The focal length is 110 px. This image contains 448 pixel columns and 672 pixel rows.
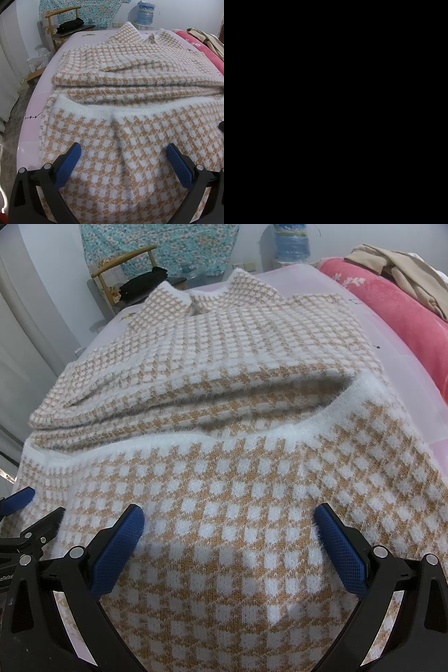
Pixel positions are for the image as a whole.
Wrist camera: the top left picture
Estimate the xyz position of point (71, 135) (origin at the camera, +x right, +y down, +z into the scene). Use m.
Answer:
(-0.046, 0.026, 0.111)

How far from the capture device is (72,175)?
0.287ft

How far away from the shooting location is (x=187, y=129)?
3.55 inches

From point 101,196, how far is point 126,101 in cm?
11.4

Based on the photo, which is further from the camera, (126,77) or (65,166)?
(126,77)

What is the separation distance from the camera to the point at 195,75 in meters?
0.13

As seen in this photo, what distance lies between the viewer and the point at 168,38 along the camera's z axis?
281 mm

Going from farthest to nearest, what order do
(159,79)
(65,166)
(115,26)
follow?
(115,26) → (159,79) → (65,166)

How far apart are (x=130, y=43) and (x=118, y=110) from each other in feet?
0.57

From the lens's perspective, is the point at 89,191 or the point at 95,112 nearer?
the point at 89,191

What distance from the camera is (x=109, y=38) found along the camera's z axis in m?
0.25

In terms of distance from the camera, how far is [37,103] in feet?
0.53

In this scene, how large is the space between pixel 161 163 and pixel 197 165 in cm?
3.8

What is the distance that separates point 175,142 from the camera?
0.09 m

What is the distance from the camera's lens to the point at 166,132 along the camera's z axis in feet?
0.33

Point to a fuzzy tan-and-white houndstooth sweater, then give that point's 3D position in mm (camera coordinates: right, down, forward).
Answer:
(131, 83), at (25, -39, 135)

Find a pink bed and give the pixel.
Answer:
(29,124)

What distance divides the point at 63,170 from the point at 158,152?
0.09m

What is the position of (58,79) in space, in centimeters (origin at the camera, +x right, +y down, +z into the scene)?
(-7.6, -4.6, 13.1)
